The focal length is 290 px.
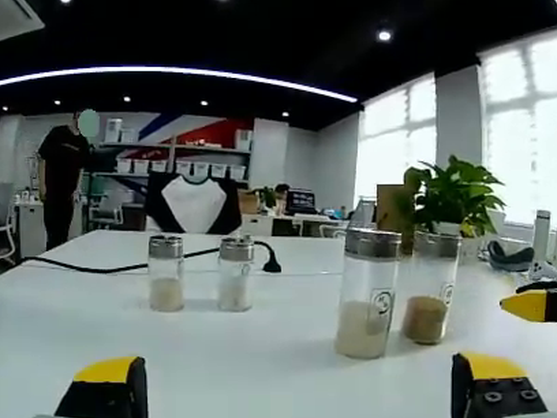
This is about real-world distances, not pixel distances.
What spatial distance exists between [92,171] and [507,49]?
4.950m

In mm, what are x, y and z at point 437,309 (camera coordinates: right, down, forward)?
(167, 104, 255)

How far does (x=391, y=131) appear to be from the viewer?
365.8 centimetres

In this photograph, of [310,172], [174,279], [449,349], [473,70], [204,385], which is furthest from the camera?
[310,172]

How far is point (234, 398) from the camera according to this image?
0.560 ft

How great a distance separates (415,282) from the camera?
0.271 metres

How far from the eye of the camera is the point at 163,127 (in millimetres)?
5072

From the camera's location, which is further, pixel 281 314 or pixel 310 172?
pixel 310 172

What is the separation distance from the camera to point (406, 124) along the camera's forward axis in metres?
3.366

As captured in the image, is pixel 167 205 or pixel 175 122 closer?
pixel 167 205

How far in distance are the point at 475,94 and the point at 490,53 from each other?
0.516m

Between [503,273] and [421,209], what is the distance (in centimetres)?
35.2

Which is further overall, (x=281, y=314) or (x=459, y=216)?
(x=459, y=216)

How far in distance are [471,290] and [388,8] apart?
2.777 meters

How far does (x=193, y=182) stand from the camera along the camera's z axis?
1322 mm

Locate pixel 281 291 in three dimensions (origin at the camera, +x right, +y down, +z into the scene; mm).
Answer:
(4, 131, 442)

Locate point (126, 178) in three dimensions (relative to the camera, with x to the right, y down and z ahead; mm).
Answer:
(-2808, -609, 4734)

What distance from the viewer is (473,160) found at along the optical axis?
2.292 metres

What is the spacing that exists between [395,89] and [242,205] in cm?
264.7

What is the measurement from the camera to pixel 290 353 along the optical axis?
0.246m

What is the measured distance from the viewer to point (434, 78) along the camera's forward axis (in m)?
2.764

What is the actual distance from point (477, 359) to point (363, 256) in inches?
6.16

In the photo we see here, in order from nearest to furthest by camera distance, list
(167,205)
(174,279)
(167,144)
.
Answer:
(174,279) < (167,205) < (167,144)
